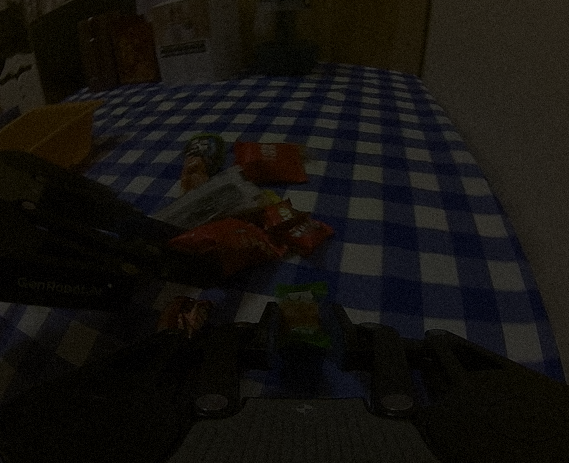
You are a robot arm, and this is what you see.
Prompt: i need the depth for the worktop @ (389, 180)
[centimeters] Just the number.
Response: 28.4

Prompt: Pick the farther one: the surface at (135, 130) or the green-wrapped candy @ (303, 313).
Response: surface at (135, 130)

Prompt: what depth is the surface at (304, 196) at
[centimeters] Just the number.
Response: 26.8

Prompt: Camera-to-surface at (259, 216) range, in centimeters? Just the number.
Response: 22.1

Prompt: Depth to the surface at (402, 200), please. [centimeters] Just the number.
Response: 25.9

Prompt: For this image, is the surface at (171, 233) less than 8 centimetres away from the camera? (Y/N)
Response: N

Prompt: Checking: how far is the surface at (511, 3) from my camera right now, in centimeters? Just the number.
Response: 19.5

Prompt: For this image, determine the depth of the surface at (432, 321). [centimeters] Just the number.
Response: 16.9

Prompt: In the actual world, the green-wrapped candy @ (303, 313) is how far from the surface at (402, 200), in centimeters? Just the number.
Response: 16.2

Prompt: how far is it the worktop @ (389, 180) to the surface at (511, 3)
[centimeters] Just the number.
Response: 24.7

